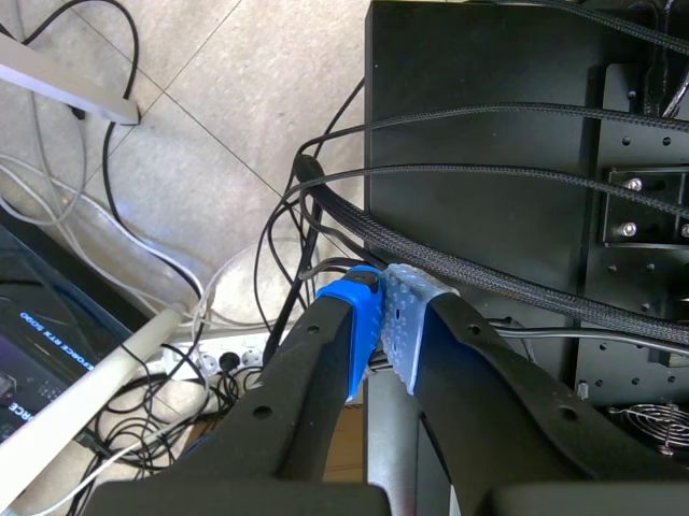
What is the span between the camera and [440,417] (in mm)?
92

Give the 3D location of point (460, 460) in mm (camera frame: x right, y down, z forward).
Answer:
(22, 38, 83)

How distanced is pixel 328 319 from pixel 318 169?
0.27 metres

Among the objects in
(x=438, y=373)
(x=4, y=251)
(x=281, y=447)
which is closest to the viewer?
(x=281, y=447)

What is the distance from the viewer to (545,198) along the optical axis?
30.0 centimetres

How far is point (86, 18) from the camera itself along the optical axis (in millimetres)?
693

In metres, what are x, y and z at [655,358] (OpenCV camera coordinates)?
(0.235, 0.070, 0.321)

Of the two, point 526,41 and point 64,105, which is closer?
point 526,41

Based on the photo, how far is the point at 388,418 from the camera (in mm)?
325

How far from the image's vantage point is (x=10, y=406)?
701 mm

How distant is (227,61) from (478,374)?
0.78m

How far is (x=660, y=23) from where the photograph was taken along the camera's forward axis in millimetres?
272

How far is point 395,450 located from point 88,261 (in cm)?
67.5

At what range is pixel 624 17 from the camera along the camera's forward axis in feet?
0.91

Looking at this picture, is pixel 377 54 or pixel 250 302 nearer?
pixel 377 54

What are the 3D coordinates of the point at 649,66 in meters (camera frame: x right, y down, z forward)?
(0.200, -0.134, 0.278)

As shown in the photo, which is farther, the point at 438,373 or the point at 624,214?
the point at 624,214

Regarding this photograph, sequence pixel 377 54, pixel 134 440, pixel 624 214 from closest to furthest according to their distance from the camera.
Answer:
pixel 377 54, pixel 624 214, pixel 134 440

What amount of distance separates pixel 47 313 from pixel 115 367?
239mm

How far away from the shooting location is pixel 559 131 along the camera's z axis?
0.954 ft

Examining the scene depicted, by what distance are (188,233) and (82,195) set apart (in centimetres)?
19.3

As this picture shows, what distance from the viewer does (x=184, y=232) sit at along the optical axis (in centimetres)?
77.3

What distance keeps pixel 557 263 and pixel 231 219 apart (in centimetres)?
59.8
